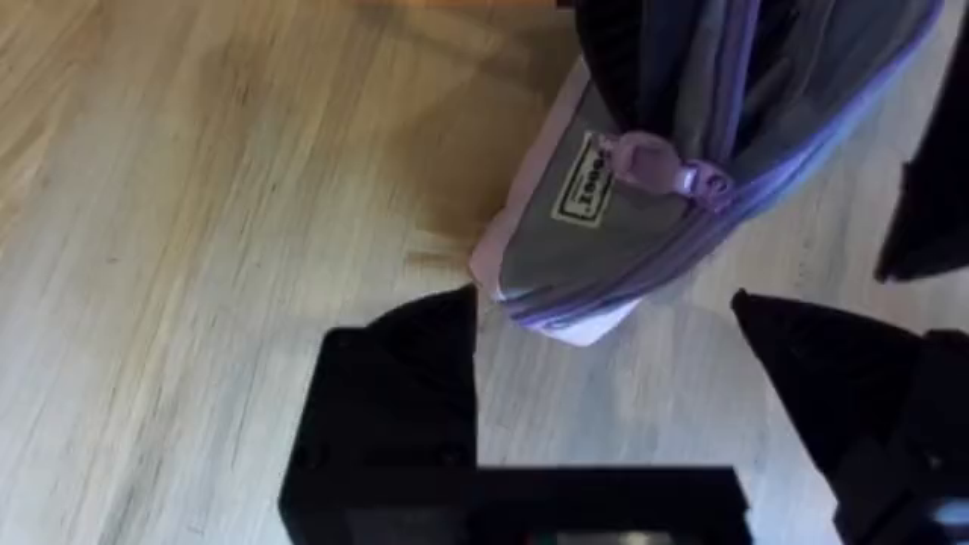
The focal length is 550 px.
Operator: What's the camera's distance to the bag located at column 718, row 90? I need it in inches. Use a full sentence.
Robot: From the lens, the bag located at column 718, row 90 is about 7 in away.
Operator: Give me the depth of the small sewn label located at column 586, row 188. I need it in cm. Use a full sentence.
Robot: The small sewn label located at column 586, row 188 appears at a camera distance of 21 cm.
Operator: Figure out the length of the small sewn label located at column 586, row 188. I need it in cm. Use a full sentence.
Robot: From one end to the other, the small sewn label located at column 586, row 188 is roughly 3 cm.
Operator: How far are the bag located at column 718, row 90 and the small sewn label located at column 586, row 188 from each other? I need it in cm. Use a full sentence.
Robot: The direct distance between the bag located at column 718, row 90 and the small sewn label located at column 586, row 188 works out to 5 cm.
